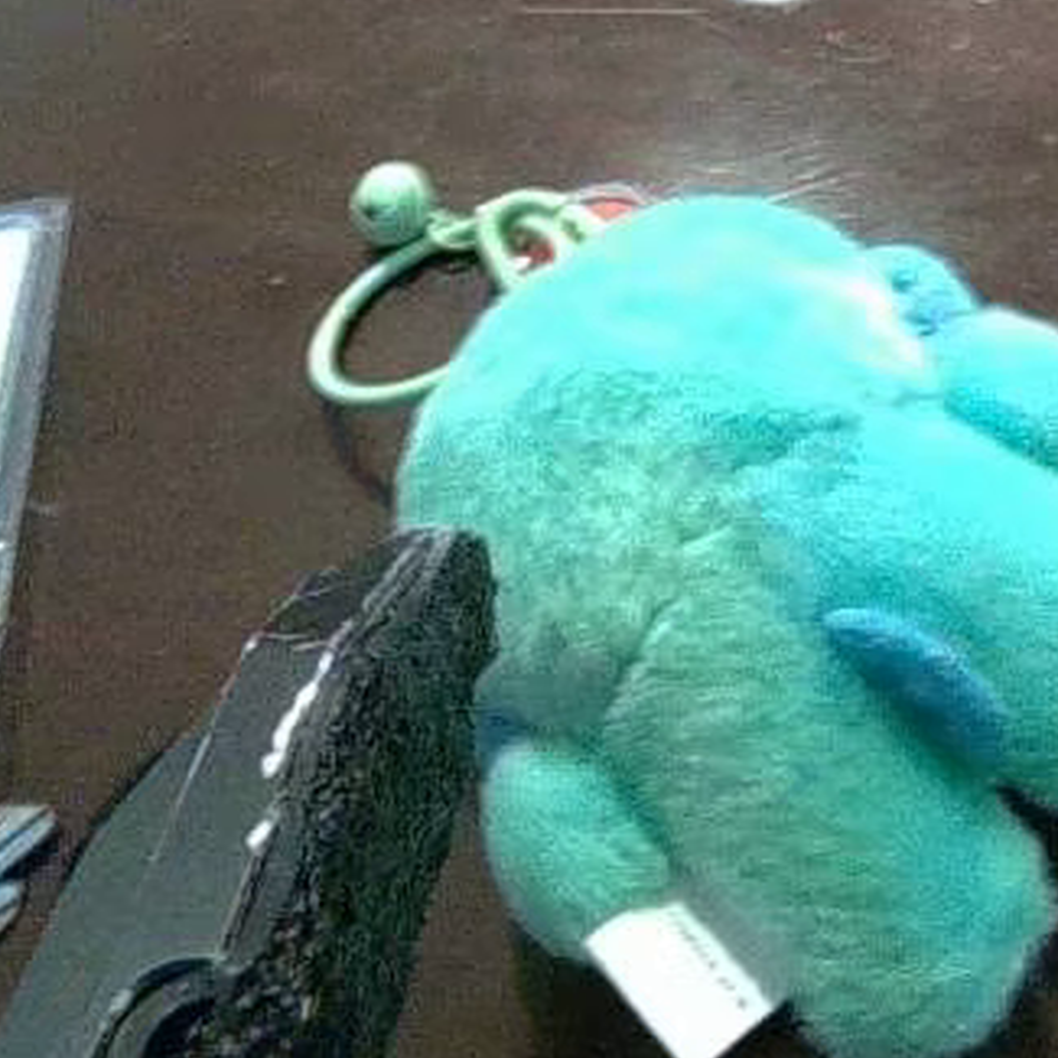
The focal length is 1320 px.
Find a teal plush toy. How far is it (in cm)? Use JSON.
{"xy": [776, 480], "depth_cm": 12.7}
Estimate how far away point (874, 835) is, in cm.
11.6
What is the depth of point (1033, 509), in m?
0.122
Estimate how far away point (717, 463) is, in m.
0.129
